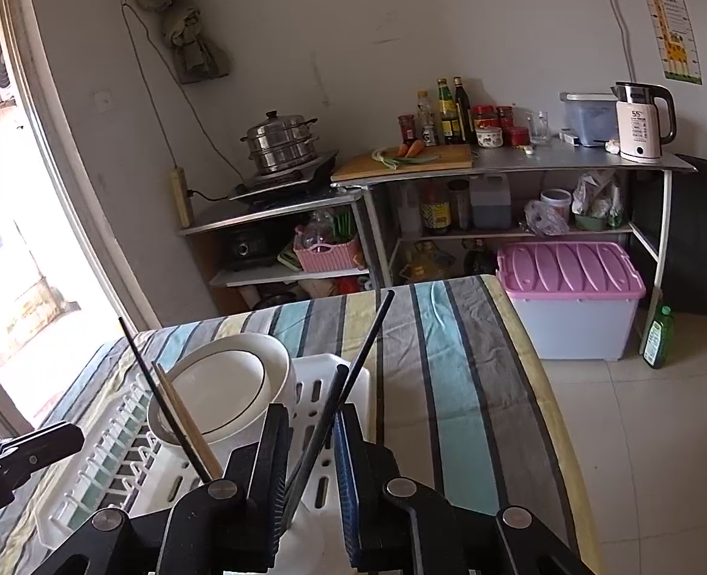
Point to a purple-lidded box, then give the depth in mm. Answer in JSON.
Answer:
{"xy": [573, 279], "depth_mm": 1095}

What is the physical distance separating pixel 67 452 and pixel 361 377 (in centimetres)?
29.0

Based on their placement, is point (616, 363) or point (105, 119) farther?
point (616, 363)

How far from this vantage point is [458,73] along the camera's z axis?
4.023 ft

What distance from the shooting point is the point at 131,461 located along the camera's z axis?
0.344m

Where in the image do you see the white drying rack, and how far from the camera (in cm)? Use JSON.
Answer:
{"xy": [107, 468], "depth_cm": 32.9}

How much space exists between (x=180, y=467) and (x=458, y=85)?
1409 mm

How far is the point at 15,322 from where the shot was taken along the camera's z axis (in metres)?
2.469

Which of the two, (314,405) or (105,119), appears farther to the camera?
(105,119)

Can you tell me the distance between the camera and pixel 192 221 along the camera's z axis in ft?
4.464

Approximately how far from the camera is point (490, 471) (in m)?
0.272

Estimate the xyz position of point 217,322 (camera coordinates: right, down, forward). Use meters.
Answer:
(-0.221, 0.056, 0.585)

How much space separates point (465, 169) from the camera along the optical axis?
0.990 meters

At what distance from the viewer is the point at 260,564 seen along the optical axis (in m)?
0.058

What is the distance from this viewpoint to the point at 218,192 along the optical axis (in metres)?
1.534

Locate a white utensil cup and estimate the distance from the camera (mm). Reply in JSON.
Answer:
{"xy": [303, 547], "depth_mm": 214}

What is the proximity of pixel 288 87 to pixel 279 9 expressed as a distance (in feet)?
1.204

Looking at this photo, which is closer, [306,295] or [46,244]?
[306,295]

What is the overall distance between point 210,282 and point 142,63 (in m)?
0.963

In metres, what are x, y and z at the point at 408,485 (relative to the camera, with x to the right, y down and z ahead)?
(0.013, 0.044, 0.076)
